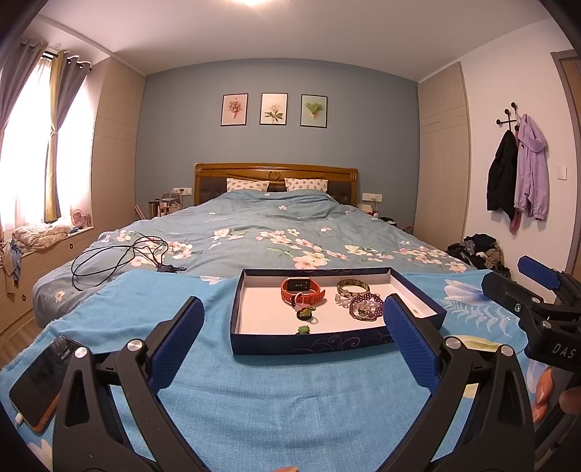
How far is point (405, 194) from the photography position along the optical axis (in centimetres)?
250.0

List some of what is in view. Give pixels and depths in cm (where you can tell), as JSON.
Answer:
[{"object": "purple bead bracelet", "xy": [366, 307]}, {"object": "brass bangle", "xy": [352, 288]}, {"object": "phone", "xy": [40, 378]}, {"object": "black cable", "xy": [120, 254]}, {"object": "shallow dark-blue box lid", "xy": [309, 347], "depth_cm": 23.2}, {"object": "orange watch", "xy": [301, 289]}]

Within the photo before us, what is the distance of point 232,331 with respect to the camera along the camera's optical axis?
0.756ft

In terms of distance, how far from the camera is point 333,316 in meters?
0.314

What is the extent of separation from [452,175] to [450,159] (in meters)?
0.175

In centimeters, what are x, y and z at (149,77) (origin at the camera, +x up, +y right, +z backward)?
(211.4, -193.9, -198.5)

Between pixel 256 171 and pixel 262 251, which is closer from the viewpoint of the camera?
pixel 262 251

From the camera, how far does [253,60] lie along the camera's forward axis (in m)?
2.050

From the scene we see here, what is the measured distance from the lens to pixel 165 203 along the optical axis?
7.372 feet

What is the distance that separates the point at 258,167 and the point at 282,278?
207.9 centimetres

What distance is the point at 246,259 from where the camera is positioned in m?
0.637

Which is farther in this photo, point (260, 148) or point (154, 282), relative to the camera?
point (260, 148)

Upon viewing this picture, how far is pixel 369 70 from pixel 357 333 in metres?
2.979

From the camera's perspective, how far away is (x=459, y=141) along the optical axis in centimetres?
162.2

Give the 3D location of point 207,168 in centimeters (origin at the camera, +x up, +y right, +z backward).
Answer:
(72.3, -95.0, -228.2)

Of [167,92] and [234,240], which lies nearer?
[234,240]

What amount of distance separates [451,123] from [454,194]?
76.9 centimetres

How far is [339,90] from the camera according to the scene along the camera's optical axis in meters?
2.181
